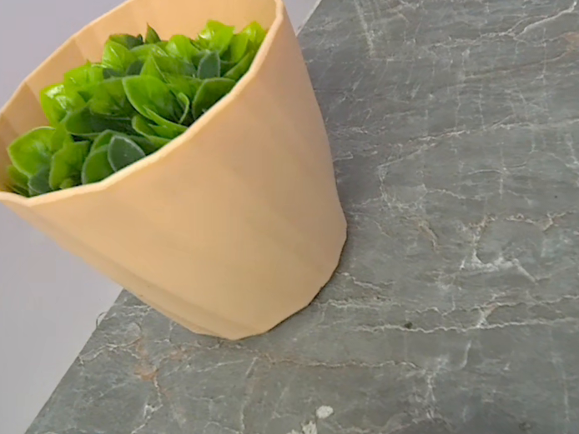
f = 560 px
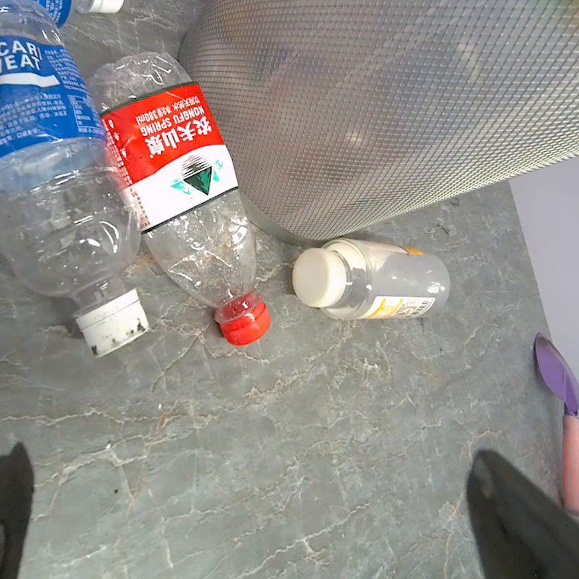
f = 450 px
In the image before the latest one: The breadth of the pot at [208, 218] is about 163 millimetres.
